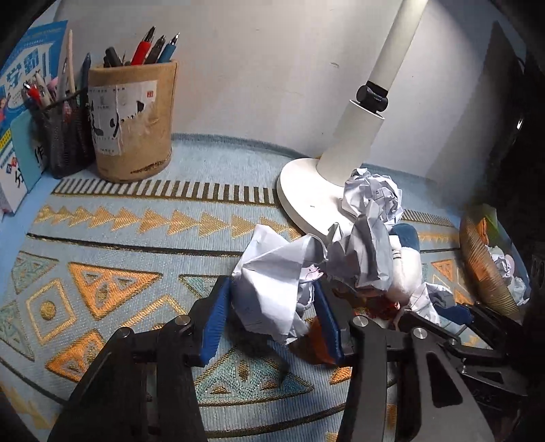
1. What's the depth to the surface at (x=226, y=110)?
I'd estimate 23.0 cm.
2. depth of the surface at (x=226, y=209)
Looks like 19.1 cm.
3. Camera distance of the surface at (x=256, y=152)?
Depth: 27.0 cm.
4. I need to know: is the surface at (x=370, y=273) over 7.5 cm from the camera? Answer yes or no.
yes
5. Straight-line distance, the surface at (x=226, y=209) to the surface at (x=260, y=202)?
Looks like 3.7 cm.
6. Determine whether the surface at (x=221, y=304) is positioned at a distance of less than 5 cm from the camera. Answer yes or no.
no
